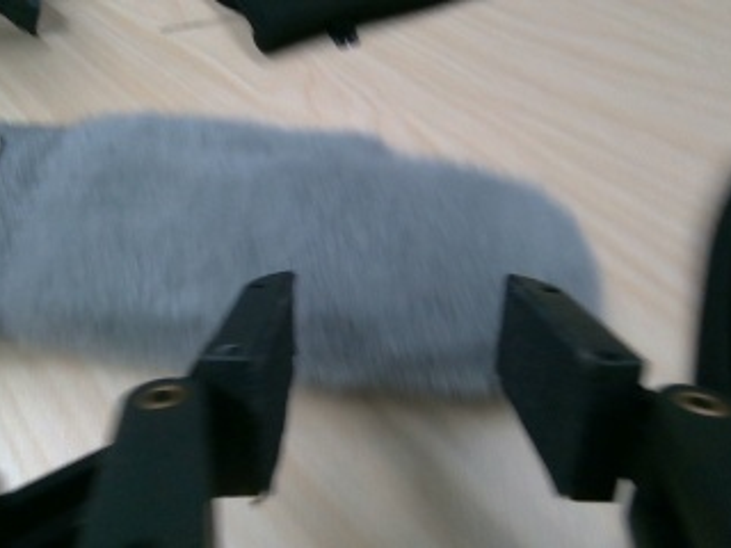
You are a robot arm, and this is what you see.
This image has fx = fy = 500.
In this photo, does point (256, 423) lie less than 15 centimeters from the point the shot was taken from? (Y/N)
Y
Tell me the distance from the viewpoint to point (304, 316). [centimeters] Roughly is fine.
around 13 centimeters
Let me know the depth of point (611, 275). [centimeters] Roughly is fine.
around 17 centimeters
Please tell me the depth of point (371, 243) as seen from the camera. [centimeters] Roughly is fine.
around 14 centimeters
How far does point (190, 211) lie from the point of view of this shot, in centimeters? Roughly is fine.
around 14 centimeters
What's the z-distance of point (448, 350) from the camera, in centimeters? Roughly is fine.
around 12 centimeters
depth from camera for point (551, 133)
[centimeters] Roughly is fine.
around 21 centimeters
